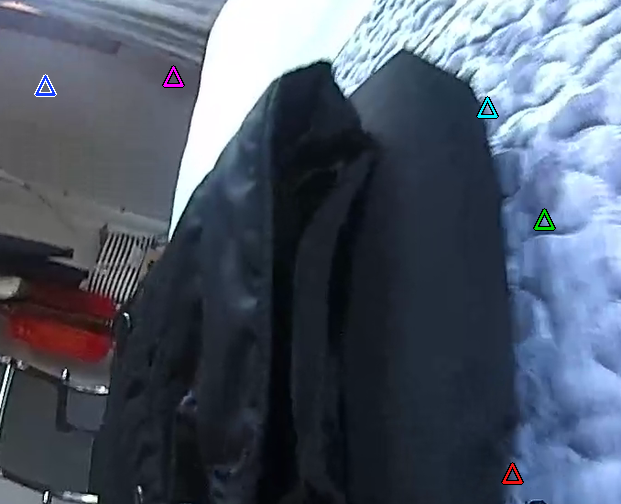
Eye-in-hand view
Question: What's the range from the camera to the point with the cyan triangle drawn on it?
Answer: 21.2 cm.

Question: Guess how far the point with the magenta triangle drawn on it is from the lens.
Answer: 232.1 cm.

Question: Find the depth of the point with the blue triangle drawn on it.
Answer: 228.9 cm.

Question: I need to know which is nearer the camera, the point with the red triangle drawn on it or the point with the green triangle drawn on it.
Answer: The point with the red triangle drawn on it.

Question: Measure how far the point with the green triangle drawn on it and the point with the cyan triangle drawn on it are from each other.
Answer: 7.4 cm.

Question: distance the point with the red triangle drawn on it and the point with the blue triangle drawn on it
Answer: 264.2 cm.

